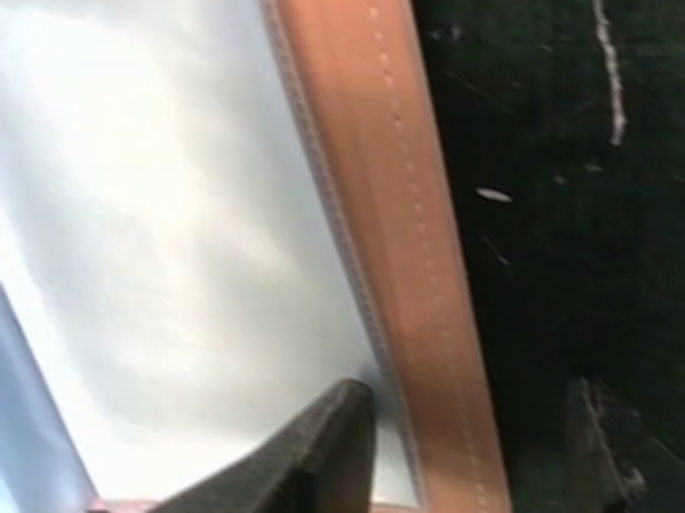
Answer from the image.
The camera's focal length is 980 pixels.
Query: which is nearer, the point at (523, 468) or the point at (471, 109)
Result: The point at (471, 109)
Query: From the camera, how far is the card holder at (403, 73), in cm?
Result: 12.9 cm
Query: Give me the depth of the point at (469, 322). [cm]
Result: 14.4 cm
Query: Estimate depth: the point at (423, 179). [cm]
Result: 13.5 cm
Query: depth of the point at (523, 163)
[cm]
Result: 13.3 cm
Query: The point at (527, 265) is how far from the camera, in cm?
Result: 14.1 cm
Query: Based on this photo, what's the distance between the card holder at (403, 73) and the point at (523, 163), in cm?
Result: 2.1 cm
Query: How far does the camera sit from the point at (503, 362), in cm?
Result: 15.0 cm
